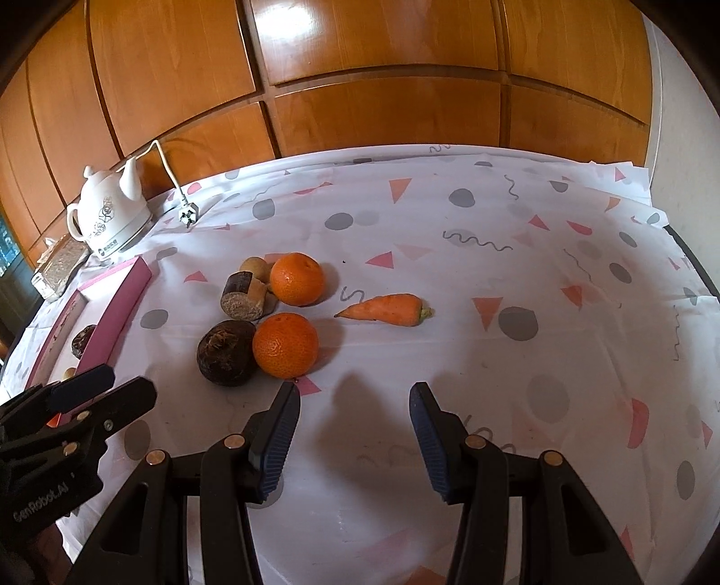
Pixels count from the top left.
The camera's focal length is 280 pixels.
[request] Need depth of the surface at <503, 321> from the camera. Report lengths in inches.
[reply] 6.5 inches.
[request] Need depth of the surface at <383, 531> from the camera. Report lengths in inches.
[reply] 3.7 inches.
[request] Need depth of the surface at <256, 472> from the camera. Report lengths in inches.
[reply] 2.6 inches.
